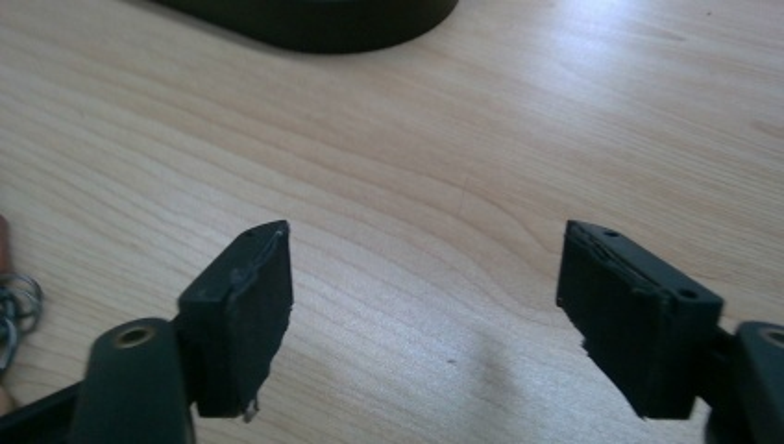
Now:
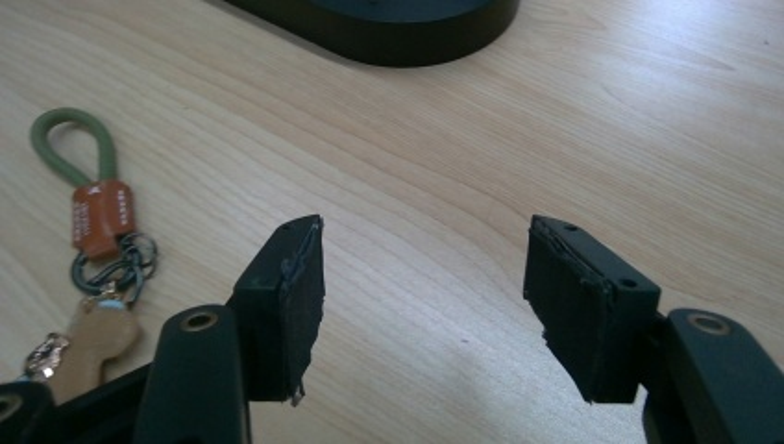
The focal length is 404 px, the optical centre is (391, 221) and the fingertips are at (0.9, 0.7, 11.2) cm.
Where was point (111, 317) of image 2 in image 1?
out of view
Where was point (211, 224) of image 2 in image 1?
[119, 252]
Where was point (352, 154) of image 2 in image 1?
[293, 153]
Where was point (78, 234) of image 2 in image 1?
out of view
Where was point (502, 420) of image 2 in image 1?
out of view
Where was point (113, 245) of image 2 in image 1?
out of view
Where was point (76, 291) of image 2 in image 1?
out of view
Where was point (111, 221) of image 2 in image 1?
out of view
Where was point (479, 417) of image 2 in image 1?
out of view
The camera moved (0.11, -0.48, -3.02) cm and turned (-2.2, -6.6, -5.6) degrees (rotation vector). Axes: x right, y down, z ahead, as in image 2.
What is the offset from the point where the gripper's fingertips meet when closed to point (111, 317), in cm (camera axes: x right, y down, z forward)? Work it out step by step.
Same point in image 1: out of view, so can't triangulate
Estimated depth ≈ 16.0 cm
Right of the camera = (x - centre x) * depth / focal length = (111 - 391) * 16.0 / 404 = -11.1 cm
Down from the camera = (y - centre y) * depth / focal length = (317 - 221) * 16.0 / 404 = 3.8 cm
From the fingertips = (right, down, depth) - fingertips = (-11.1, 3.8, 16.0) - (0.9, 0.7, 11.2) = (-12.0, 3.1, 4.8) cm
If I closed now, would that point be between the fingertips? no
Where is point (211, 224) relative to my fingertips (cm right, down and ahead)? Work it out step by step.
Same point in image 1: (119, 252)
Lens distortion: small
With the camera's turn undone = (119, 252) rotated by (2.2, 6.6, 5.6) degrees = (181, 212)
Parallax in x = 181 - 211 = -30 px
Pixels from centre = 181 - 391 = -210 px
Depth = (focal length * move right - pixels from centre * move ahead) / parallax = (404 * 0.11 - (-210) * (-3.02)) / (-30) = (44.44 - 634.2) / (-30) = -589.76 / (-30) = 19.7 cm
Right of the camera = (x - centre x) * depth / focal length = (211 - 391) * 19.7 / 404 = -8.8 cm
Down from the camera = (y - centre y) * depth / focal length = (224 - 221) * 19.7 / 404 = 0.1 cm
From the fingertips = (right, down, depth) - fingertips = (-8.8, 0.1, 19.7) - (0.9, 0.7, 11.2) = (-9.7, -0.6, 8.5) cm
If I closed now, would that point be between the fingertips? no
